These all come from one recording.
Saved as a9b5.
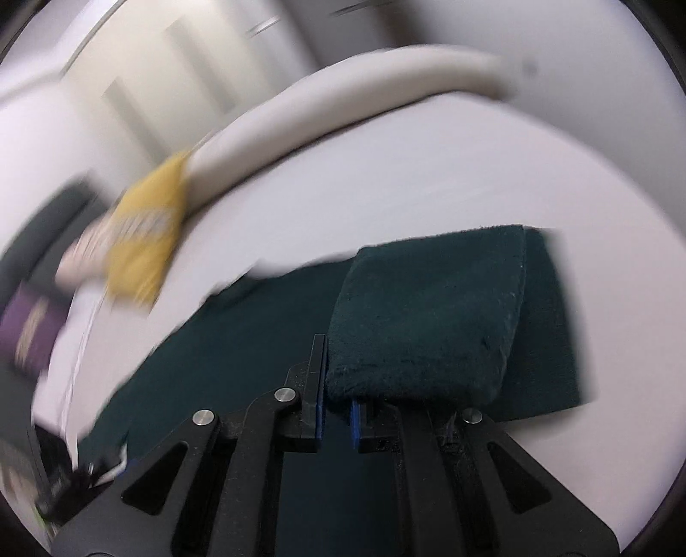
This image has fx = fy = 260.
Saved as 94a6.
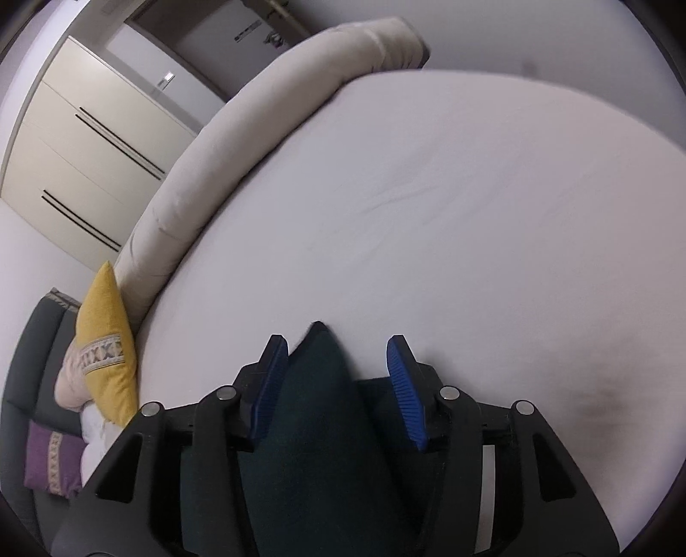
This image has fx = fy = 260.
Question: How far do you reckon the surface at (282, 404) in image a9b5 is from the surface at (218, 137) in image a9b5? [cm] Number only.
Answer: 79.2

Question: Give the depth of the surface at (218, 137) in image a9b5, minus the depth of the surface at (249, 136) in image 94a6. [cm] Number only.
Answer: 18.9

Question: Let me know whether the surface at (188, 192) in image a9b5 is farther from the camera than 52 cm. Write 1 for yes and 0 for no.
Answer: 1

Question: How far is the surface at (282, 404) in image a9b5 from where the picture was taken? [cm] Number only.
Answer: 7.6

